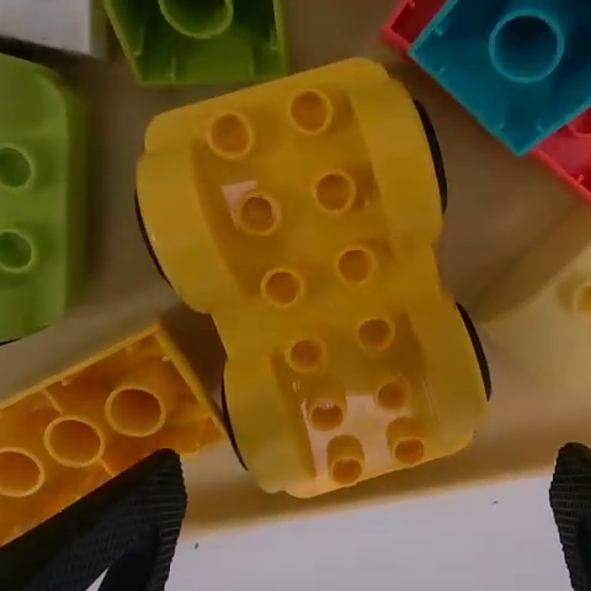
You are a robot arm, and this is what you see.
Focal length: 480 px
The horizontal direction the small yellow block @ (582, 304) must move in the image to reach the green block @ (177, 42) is left.
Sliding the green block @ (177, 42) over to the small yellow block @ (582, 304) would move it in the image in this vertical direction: down.
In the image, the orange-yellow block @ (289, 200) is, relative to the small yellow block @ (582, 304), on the left.
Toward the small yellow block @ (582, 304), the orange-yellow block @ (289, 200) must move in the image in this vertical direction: down.
